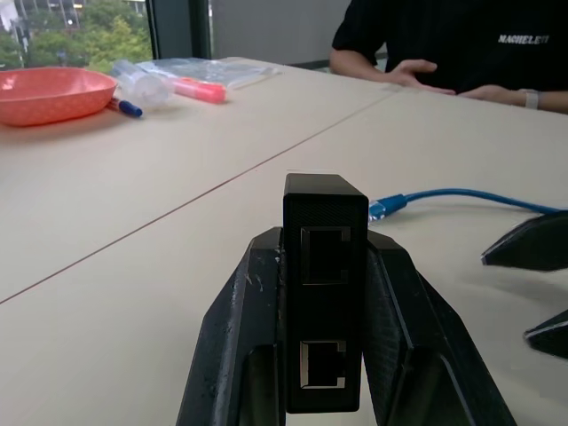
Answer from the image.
**Question:** What's the camera's distance to the small matte-black plastic box seen at (326,311), in centimetres?
**Answer:** 8.0

**Question:** Estimate how far from the lens the spot at pixel (393,382) is. Measure in centimetres.
**Answer:** 6.2

**Question:** How far is the spot at pixel (395,193) from where the picture was taken, in centimetres?
**Answer:** 27.3

**Question:** How far into the scene is the spot at pixel (123,95), counting from the camera, in centimetres?
**Answer:** 45.4

